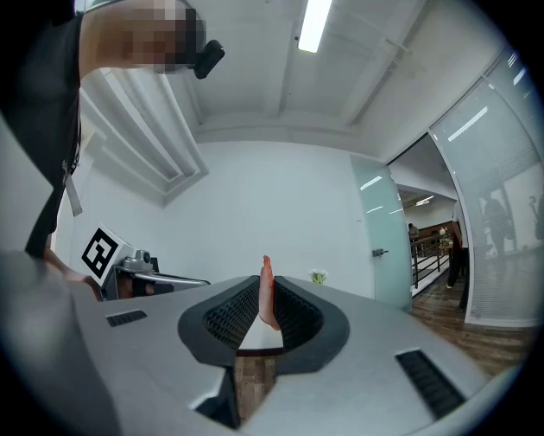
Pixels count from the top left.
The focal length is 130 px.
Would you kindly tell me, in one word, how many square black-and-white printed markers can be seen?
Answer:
One
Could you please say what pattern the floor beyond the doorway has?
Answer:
Brown wood grain
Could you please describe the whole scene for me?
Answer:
A wide fisheye view shows a bright room with white walls, a white ceiling and a glass door standing open to a walkway with a railing. In the foreground, a grey and black gripper is at a narrow orange-red item with a white lower part. Someone in dark clothing is partly visible at the left edge.
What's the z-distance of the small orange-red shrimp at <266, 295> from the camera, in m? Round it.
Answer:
Relative to the camera, the small orange-red shrimp at <266, 295> sits at a depth of 0.1 metres.
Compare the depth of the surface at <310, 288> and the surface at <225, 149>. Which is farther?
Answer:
Comparing the surface at <225, 149> and the surface at <310, 288>, the more distant object is the surface at <225, 149>.
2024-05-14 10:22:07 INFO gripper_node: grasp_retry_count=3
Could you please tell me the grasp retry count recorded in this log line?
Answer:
The recorded grasp retry count is 3.
